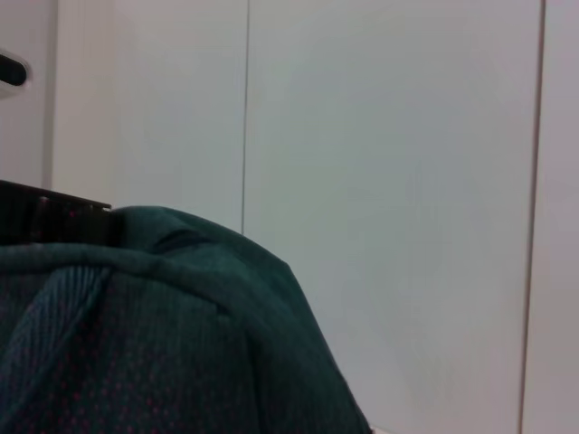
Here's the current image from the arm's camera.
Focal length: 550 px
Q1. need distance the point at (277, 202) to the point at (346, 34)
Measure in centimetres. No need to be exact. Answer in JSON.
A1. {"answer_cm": 21}

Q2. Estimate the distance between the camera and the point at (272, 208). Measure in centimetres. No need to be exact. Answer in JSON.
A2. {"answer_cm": 66}

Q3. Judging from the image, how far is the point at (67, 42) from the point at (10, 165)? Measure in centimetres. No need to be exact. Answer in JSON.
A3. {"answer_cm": 30}

